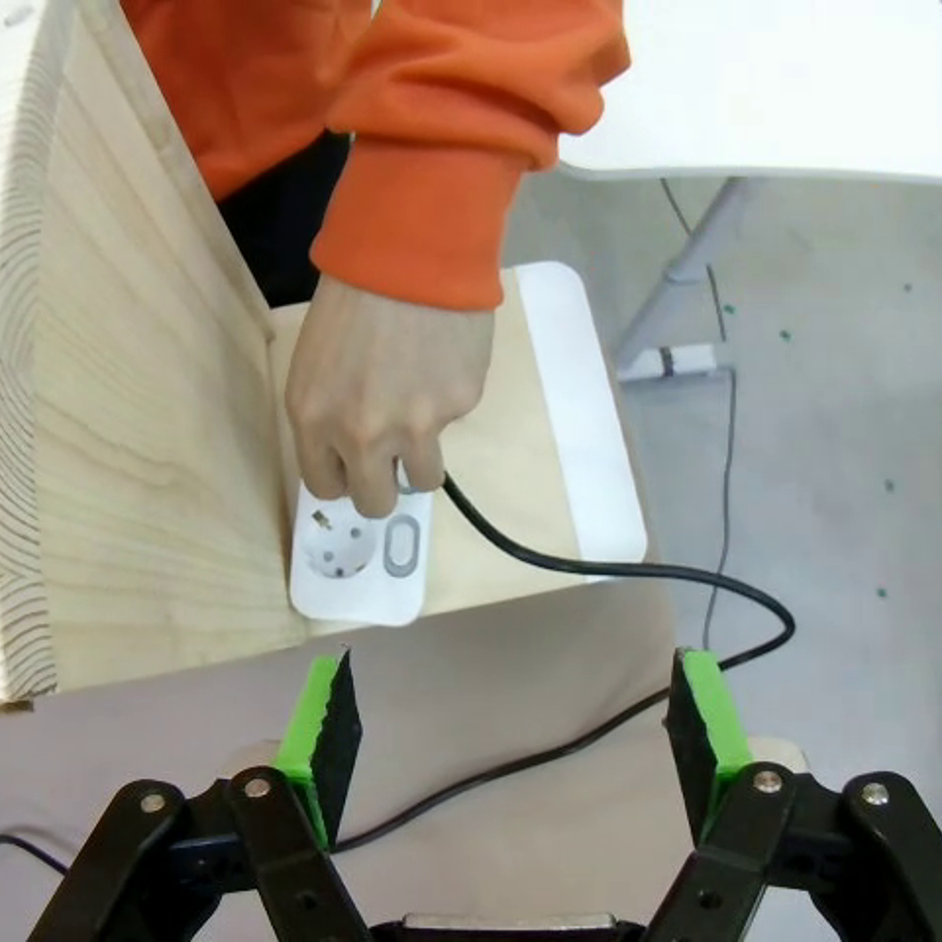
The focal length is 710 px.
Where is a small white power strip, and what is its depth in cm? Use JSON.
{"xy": [360, 568], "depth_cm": 35.2}
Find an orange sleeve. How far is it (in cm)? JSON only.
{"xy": [460, 93], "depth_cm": 23.2}
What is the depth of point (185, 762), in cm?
41.0
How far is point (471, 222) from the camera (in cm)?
25.7
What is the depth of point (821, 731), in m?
1.329
